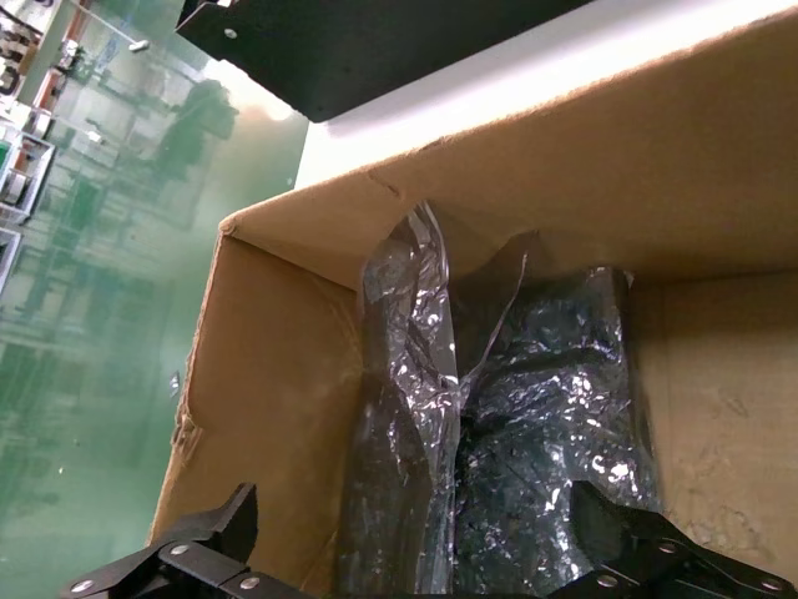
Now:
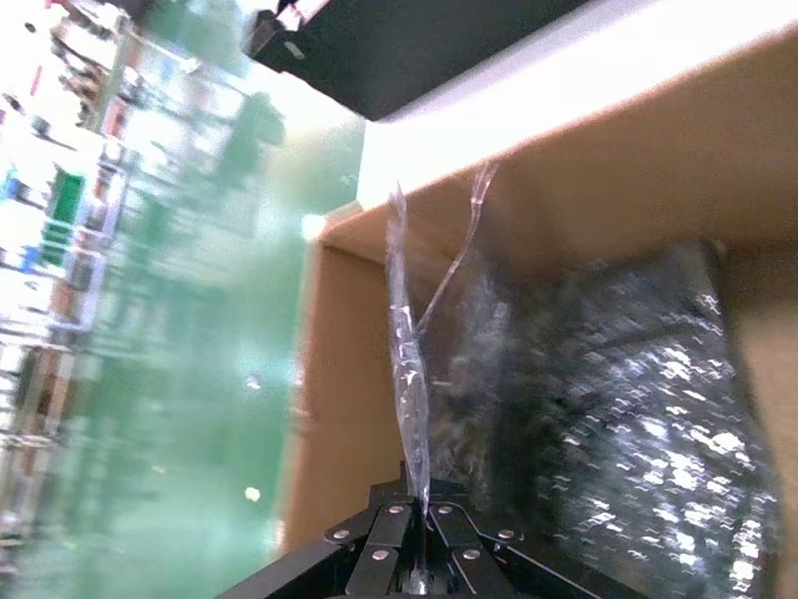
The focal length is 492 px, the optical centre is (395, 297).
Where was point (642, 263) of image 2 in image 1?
[557, 287]
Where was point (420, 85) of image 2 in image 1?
[364, 90]
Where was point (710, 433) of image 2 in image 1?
[605, 462]
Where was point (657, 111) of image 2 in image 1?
[567, 127]
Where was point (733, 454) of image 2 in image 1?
[628, 485]
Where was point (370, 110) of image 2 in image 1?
[311, 111]
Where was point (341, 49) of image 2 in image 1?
[283, 42]
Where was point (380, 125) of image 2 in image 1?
[323, 128]
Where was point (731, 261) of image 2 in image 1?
[638, 290]
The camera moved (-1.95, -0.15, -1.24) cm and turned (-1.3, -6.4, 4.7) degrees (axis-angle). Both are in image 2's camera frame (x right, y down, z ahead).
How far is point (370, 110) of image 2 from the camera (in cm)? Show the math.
Match in image 1: (311, 111)
Lens distortion: small
Without the rotation = (311, 111) rotated by (1.3, 6.4, -4.7) degrees = (351, 106)
Disparity in x = 351 - 370 = -19 px
Pixels from centre = 351 - 395 = -44 px
Depth = (focal length · move right - pixels from centre · move ahead) / disparity = (492 · (-1.95) - (-44) · (-1.24)) / (-19) = (-959.4 - 54.56) / (-19) = -1013.96 / (-19) = 53.4 cm
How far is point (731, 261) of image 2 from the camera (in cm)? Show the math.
Match in image 1: (638, 290)
Lens distortion: small
Without the rotation = (638, 290) rotated by (1.3, 6.4, -4.7) degrees = (709, 254)
Disparity in x = 709 - 731 = -22 px
Pixels from centre = 709 - 395 = 314 px
Depth = (focal length · move right - pixels from centre · move ahead) / disparity = (492 · (-1.95) - 314 · (-1.24)) / (-22) = (-959.4 - (-389.36)) / (-22) = -570.04 / (-22) = 25.9 cm
